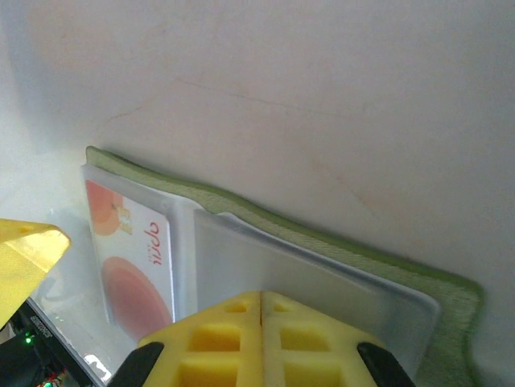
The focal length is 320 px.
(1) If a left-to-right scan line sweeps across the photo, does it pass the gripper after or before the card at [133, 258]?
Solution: After.
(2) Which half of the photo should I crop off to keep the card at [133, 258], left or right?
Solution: Right.
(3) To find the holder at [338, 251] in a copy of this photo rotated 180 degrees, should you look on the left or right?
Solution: Left.
